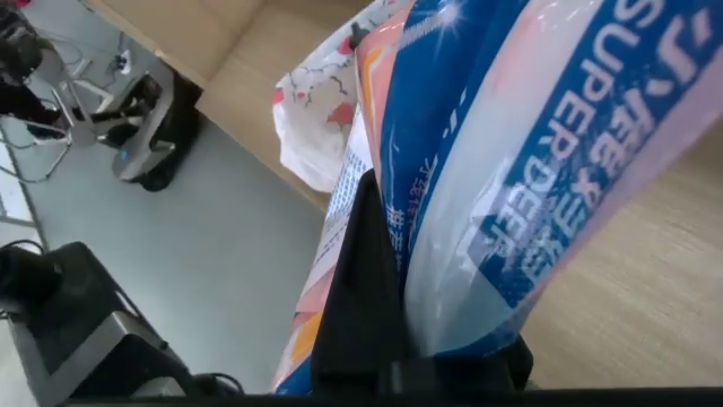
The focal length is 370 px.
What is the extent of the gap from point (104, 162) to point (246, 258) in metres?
1.44

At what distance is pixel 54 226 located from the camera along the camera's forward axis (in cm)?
232.0

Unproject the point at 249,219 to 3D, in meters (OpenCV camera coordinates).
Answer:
(-0.488, 0.076, 1.618)

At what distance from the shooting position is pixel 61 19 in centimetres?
265.0

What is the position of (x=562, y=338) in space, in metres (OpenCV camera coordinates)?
(0.208, 0.140, 0.379)

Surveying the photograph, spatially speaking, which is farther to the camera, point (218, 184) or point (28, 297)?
point (218, 184)

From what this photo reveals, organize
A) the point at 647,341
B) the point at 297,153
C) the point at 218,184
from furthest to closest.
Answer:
the point at 218,184 > the point at 297,153 > the point at 647,341

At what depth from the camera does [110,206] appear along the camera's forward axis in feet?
6.95

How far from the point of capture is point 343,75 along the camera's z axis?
0.52m

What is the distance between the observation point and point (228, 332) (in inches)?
58.53

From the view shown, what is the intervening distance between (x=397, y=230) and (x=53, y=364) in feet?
1.89

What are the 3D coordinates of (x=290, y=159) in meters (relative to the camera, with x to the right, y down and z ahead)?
(-0.101, -0.062, 0.535)

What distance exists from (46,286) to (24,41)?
3.989 feet

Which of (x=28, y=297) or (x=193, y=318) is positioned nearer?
(x=28, y=297)

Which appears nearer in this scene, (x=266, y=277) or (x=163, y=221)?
(x=266, y=277)

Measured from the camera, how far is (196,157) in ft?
6.26

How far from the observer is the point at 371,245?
0.08 metres

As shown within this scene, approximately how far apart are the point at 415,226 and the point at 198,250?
1.80 metres

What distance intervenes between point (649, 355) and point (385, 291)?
1.317ft

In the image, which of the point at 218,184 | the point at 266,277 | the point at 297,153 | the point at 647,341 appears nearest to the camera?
the point at 647,341

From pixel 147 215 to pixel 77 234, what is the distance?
61.2cm

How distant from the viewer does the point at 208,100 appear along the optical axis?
2.553ft

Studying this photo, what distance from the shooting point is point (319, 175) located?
513 millimetres
